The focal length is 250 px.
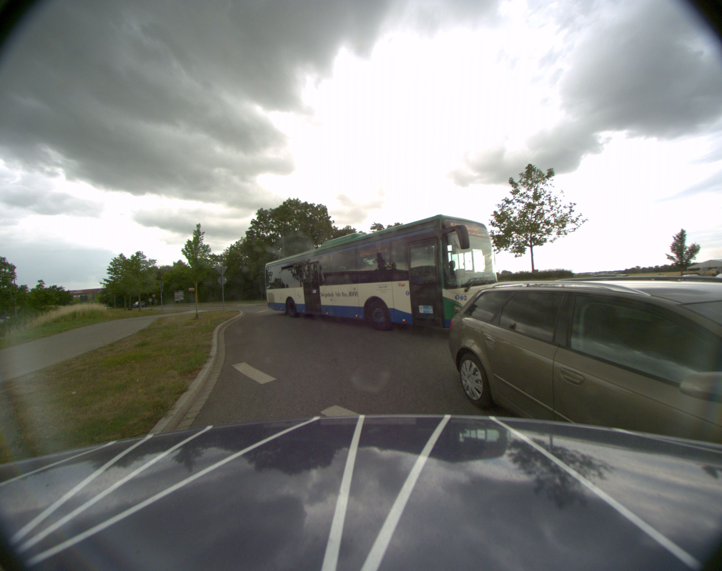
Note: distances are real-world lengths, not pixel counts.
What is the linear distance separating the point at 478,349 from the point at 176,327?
13.5 metres

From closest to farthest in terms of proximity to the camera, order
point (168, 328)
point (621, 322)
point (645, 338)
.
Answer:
point (645, 338)
point (621, 322)
point (168, 328)

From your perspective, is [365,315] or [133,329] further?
[133,329]

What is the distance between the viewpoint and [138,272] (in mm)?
25062

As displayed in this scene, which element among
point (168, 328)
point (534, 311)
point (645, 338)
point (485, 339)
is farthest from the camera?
point (168, 328)

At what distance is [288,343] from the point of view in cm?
749

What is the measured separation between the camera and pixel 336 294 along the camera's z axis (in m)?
9.14

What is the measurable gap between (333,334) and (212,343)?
3583mm

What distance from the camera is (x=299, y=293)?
1134cm

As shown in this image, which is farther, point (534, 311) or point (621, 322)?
point (534, 311)

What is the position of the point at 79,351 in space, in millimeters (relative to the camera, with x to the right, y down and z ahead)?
(-8442, 1870, 7571)

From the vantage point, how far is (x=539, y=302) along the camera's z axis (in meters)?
2.37

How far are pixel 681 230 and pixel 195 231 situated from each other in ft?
139

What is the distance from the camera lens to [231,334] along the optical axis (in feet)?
31.4

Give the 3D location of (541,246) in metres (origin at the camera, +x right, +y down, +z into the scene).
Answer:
(13.46, -3.09, 19.01)

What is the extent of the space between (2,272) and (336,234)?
35.1m

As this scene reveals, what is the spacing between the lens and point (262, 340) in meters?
8.11

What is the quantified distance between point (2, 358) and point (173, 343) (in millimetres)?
4435

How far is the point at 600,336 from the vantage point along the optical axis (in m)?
1.94

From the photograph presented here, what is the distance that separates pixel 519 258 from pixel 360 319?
13.3 meters

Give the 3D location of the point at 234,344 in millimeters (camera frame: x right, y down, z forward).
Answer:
(-3901, 1714, 7707)

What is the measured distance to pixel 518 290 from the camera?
504 inches
